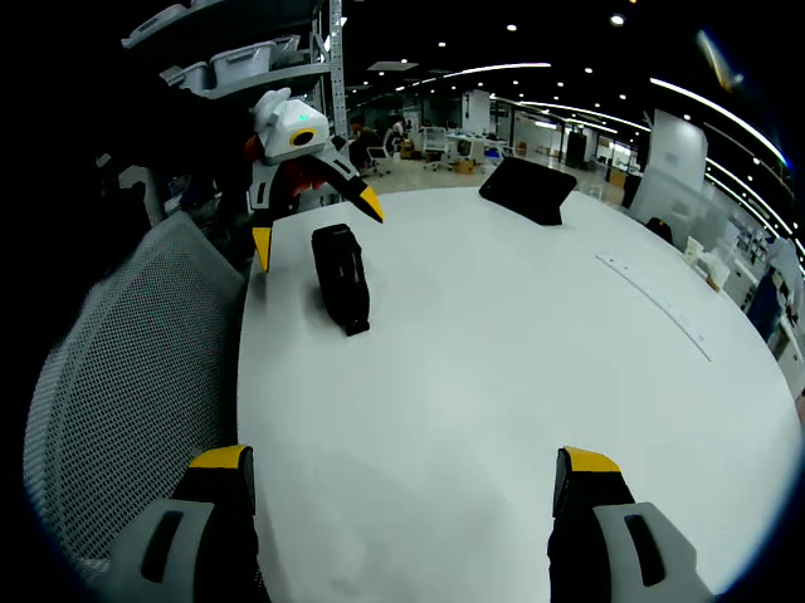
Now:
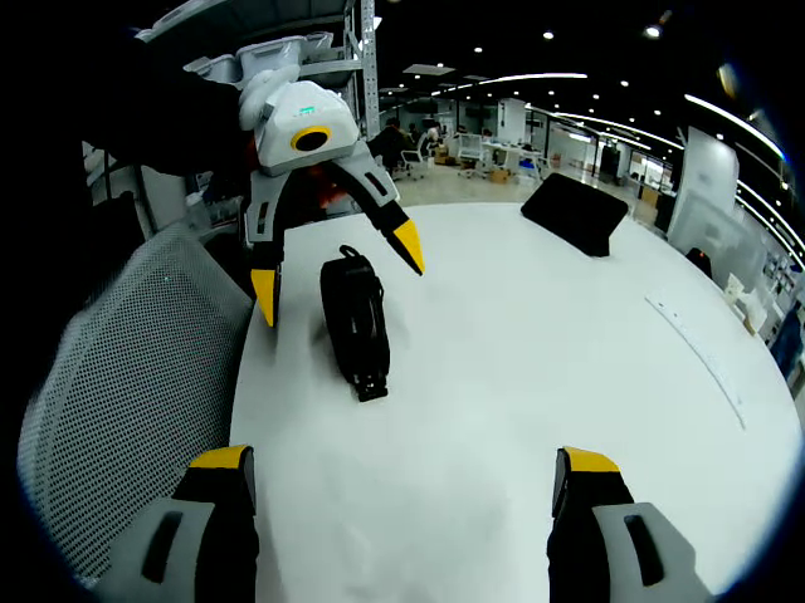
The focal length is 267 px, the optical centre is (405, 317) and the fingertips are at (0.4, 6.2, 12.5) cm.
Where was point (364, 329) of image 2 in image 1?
[348, 274]
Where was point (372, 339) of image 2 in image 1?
[356, 284]
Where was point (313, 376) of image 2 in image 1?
[307, 318]
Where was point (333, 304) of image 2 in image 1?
[323, 256]
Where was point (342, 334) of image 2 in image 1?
[331, 278]
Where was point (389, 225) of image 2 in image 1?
[355, 192]
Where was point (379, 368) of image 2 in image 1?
[361, 306]
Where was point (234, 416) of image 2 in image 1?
[240, 373]
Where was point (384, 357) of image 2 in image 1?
[365, 301]
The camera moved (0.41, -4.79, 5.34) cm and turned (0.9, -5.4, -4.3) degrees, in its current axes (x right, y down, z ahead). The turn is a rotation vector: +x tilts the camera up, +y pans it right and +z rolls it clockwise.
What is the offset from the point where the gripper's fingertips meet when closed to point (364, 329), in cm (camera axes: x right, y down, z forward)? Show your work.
Same point in image 1: (348, 274)
Lens distortion: small
Without the rotation = (348, 274) rotated by (-0.9, 5.4, 4.3) degrees = (377, 276)
Disparity in y = 276 - 329 = -53 px
Pixels from centre = 276 - 317 = -41 px
Depth = (focal length * move down - pixels from centre * move ahead) / disparity = (267 * (-4.79) - (-41) * 5.34) / (-53) = (-1278.93 - (-218.94)) / (-53) = -1059.99 / (-53) = 20.0 cm
Right of the camera = (x - centre x) * depth / focal length = (364 - 405) * 20.0 / 267 = -3.1 cm
Down from the camera = (y - centre y) * depth / focal length = (329 - 317) * 20.0 / 267 = 0.9 cm
Offset = (right, down, depth) - fingertips = (-3.1, 0.9, 20.0) - (0.4, 6.2, 12.5) = (-3.5, -5.3, 7.5) cm
If I closed now, would that point be between the fingertips? no
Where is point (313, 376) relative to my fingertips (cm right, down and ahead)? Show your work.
Same point in image 1: (307, 318)
Lens distortion: small
Without the rotation = (307, 318) rotated by (-0.9, 5.4, 4.3) degrees = (335, 316)
Disparity in y = 316 - 376 = -60 px
Pixels from centre = 316 - 317 = -1 px
Depth = (focal length * move down - pixels from centre * move ahead) / disparity = (267 * (-4.79) - (-1) * 5.34) / (-60) = (-1278.93 - (-5.34)) / (-60) = -1273.59 / (-60) = 21.2 cm
Right of the camera ~ -7.7 cm
Down from the camera ~ 4.9 cm
Offset = (right, down, depth) - fingertips = (-7.7, 4.9, 21.2) - (0.4, 6.2, 12.5) = (-8.1, -1.3, 8.7) cm
If I closed now, would that point be between the fingertips? no
